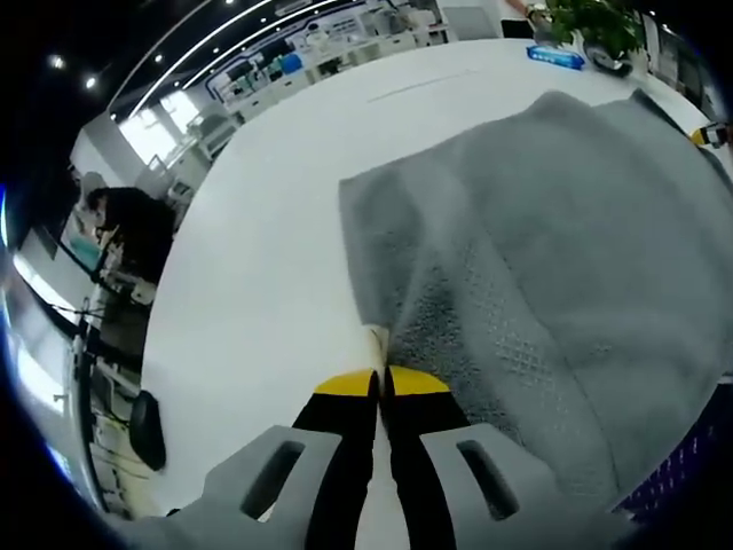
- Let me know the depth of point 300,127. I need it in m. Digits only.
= 0.419
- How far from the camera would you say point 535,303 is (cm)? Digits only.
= 11.6
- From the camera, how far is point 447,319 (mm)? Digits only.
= 128
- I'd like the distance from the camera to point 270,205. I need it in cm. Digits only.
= 27.2
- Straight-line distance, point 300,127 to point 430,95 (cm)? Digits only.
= 26.2
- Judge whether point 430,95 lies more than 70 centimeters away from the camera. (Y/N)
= N
